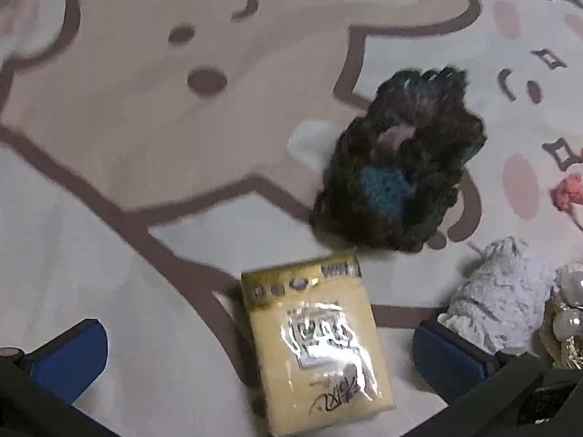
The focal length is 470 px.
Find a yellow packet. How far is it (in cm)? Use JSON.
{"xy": [317, 347], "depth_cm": 18.5}
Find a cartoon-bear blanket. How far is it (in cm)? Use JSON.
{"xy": [137, 86], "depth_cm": 26.7}
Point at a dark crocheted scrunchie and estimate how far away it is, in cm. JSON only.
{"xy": [401, 161], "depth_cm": 20.3}
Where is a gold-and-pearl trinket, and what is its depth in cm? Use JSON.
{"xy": [578, 316], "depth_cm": 19.2}
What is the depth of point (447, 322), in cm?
18.8
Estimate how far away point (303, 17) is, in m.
0.311
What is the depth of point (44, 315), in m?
0.201
